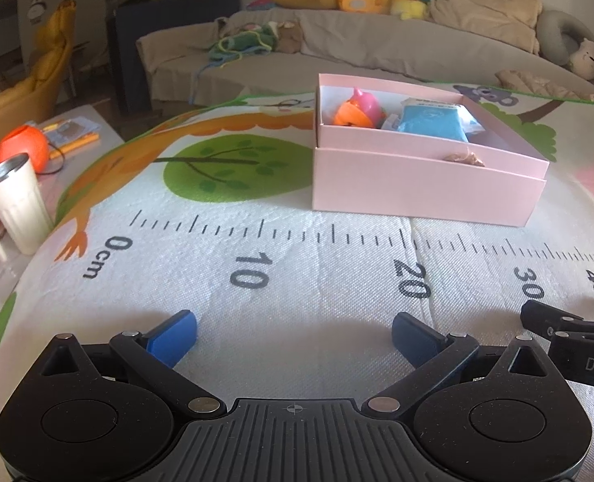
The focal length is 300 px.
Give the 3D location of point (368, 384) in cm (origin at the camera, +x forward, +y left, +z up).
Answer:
(12.9, -3.4, -6.7)

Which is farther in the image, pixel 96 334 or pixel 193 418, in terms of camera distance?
pixel 96 334

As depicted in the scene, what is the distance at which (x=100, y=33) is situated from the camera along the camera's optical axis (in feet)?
8.220

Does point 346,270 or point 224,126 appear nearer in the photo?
point 346,270

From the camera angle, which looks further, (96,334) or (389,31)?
(389,31)

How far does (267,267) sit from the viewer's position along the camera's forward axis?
185 millimetres

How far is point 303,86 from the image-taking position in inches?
34.71

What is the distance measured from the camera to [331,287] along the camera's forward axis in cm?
17.4

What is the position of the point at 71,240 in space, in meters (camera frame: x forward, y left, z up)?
(0.196, 0.180, 0.000)

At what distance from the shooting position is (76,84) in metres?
2.687

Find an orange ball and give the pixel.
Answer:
(21, 147)

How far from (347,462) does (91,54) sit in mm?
4364

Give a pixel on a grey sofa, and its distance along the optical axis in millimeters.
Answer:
(374, 51), 1154 millimeters

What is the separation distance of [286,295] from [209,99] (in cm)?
124.5

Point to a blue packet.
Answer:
[431, 122]

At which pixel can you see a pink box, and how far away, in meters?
(423, 185), 0.205 meters

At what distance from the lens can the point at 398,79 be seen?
1.023 m

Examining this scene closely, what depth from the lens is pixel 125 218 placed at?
0.214 m

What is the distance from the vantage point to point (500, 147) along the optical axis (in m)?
0.251

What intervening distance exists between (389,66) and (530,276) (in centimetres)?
125.7

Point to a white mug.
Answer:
[17,206]

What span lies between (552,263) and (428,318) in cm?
14.6
